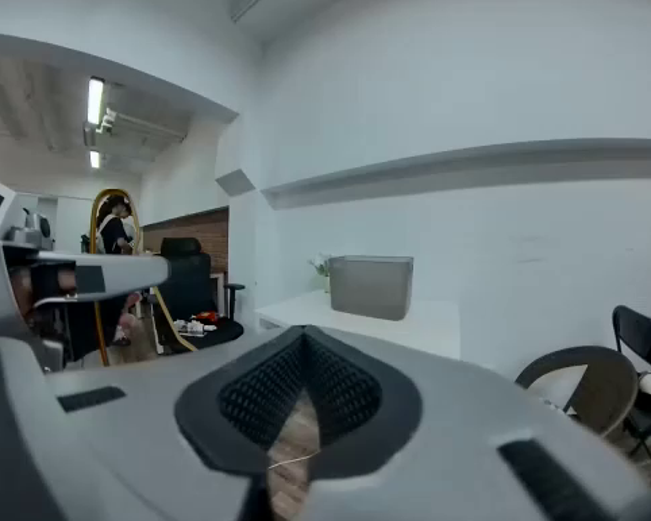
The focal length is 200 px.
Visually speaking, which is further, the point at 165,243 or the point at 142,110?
the point at 142,110

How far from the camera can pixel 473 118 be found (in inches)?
27.42

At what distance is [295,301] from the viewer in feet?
3.480

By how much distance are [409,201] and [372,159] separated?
30.8 cm

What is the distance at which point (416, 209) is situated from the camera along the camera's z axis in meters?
1.043

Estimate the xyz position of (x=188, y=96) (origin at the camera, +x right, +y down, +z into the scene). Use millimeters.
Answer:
(-992, -1175, 991)

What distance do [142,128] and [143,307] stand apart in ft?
9.749

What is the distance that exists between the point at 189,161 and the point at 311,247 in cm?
239.8

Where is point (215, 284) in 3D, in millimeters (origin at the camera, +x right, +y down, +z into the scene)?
(-1133, 273, 1955)

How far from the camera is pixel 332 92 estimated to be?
104.4 centimetres

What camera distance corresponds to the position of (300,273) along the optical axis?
1.491m

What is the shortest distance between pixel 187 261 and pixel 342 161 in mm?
1409

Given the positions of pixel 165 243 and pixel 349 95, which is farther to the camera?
pixel 165 243

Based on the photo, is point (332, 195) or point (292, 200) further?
point (292, 200)

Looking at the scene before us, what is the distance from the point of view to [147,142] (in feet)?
9.183

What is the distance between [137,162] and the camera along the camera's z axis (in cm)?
355.2

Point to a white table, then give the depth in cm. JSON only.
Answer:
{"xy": [418, 325], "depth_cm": 74.0}

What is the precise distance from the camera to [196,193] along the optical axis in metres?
2.167

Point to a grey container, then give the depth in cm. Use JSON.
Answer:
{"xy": [372, 285], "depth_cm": 82.9}
